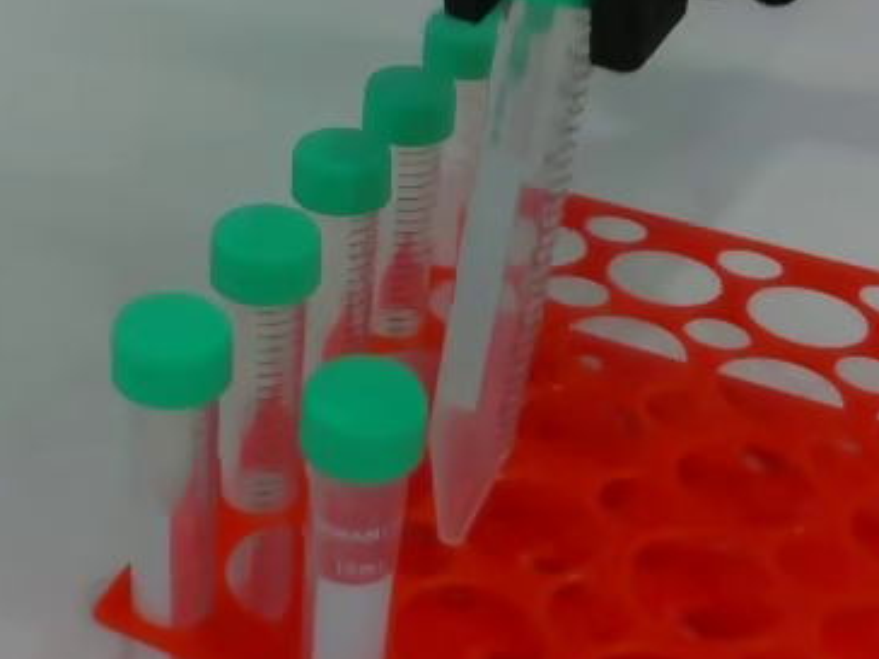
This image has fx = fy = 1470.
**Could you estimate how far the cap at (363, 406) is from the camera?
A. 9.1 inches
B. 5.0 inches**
A

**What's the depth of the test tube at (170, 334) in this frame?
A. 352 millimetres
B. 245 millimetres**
B

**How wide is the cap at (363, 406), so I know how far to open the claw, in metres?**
0.019 metres.

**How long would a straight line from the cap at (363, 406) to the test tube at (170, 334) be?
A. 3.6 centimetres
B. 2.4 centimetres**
A

